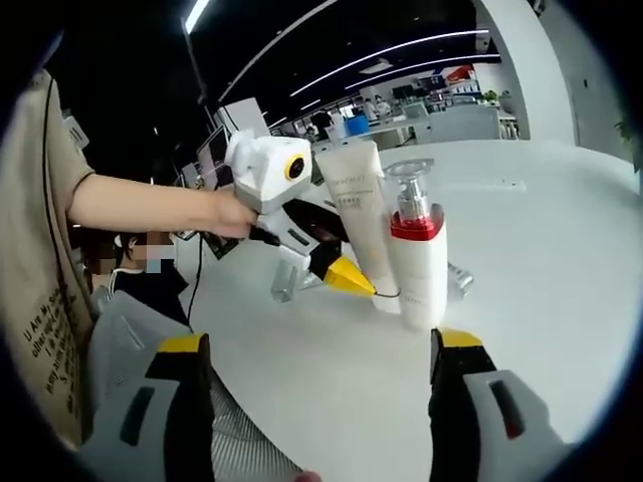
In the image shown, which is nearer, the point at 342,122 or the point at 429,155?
the point at 429,155

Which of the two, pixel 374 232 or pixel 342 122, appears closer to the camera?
pixel 374 232

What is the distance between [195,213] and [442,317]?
0.300 metres

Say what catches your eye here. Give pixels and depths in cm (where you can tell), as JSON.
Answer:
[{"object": "tube", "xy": [358, 215], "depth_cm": 17.7}, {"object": "white pump bottle", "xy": [417, 262], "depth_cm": 14.5}, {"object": "white round table", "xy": [563, 301]}]

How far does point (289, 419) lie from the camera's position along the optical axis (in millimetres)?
152

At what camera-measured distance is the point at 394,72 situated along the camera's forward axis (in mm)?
3888

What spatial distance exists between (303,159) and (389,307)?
0.186 metres

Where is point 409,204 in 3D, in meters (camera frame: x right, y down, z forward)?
(0.061, -0.024, 0.134)

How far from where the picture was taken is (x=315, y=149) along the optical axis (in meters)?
2.969

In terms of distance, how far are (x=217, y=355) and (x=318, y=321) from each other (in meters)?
0.169

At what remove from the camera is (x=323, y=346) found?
224mm

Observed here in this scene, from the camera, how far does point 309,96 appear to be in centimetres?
464.8

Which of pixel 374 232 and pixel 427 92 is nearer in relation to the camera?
pixel 374 232

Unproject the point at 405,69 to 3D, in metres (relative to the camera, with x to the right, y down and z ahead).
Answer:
(2.157, -4.312, 3.720)

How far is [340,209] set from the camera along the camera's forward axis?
186 mm

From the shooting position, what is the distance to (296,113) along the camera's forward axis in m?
4.845

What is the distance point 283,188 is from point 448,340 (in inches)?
7.06

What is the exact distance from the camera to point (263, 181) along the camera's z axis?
0.584 ft
